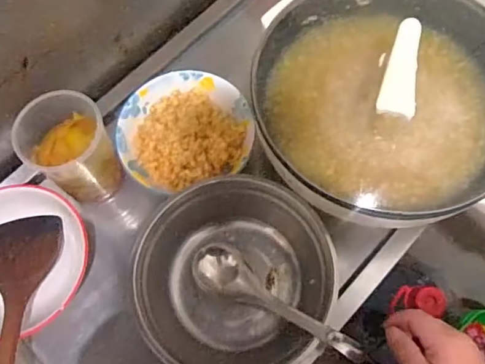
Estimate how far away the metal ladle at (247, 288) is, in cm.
54.3
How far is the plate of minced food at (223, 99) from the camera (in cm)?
62.8
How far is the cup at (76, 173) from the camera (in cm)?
59.2
